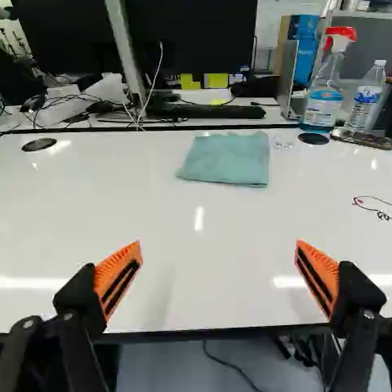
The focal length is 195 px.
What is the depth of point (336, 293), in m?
0.116
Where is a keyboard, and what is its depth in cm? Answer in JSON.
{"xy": [208, 111], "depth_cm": 73.5}
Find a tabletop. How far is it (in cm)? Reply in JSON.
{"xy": [168, 208], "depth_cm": 34.4}
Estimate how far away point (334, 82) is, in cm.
56.2
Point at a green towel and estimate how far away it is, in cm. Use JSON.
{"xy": [228, 160], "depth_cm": 47.3}
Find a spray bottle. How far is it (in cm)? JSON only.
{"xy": [324, 90], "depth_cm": 57.0}
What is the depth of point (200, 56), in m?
0.679
